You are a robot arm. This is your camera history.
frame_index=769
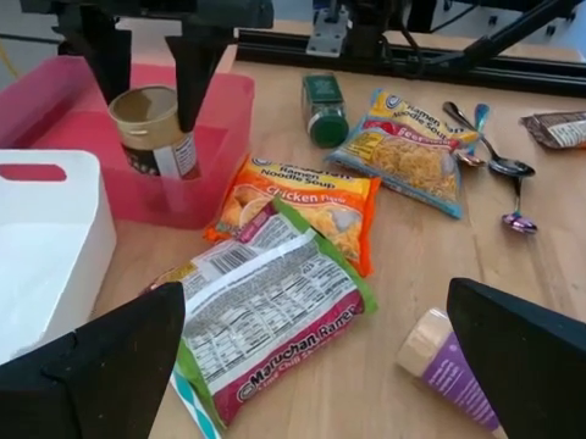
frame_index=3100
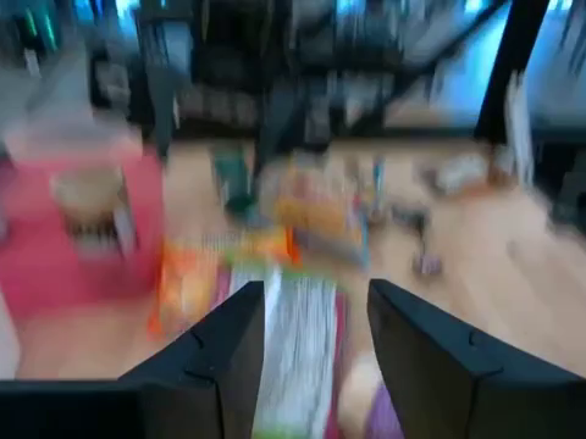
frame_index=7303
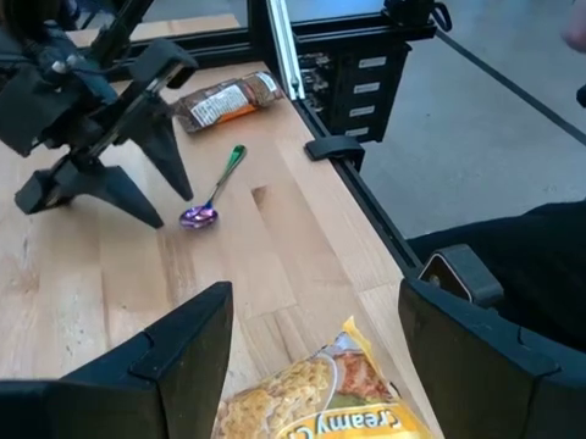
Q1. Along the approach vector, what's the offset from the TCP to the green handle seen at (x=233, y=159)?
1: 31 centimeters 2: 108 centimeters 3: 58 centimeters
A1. 1

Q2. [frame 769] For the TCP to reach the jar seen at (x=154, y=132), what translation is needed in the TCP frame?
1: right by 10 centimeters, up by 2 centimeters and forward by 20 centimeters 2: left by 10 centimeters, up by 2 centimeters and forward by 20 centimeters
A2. 2

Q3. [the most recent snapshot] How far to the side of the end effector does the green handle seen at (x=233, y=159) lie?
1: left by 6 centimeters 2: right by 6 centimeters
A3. 1

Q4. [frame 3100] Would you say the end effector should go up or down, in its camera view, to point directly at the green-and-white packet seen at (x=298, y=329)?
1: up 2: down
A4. 2

